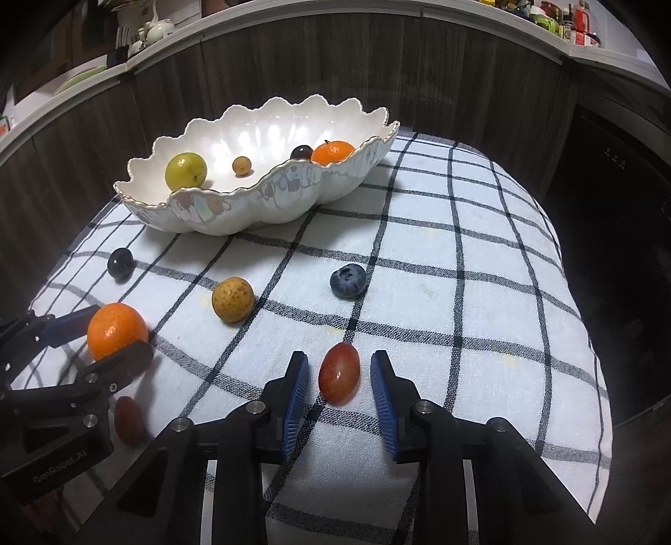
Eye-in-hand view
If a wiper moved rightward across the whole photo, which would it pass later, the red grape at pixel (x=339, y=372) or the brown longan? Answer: the red grape
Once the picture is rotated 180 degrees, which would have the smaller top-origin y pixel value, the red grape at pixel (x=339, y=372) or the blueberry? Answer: the red grape
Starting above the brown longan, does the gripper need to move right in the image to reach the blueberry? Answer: yes
